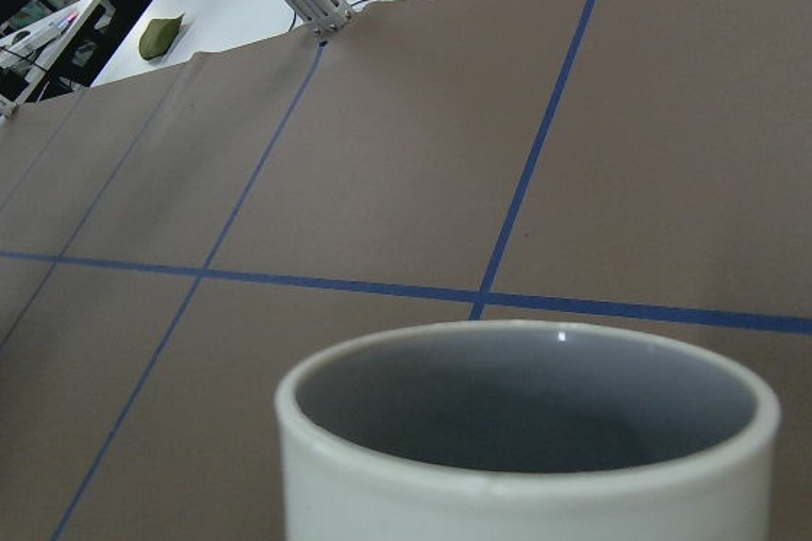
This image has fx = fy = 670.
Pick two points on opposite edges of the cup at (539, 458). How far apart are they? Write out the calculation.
Actual size: about 9.0 cm
Endpoints: (282, 458), (772, 458)
Size in the image = 772 - 282 = 490 px
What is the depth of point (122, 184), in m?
1.07
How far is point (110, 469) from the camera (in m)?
0.67
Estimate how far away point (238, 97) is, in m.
1.01
